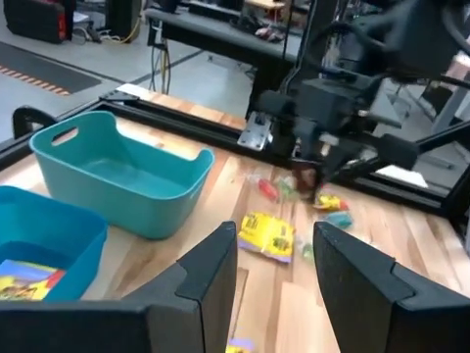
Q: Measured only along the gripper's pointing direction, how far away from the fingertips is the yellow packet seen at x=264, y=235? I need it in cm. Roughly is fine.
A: 29cm from the fingertips.
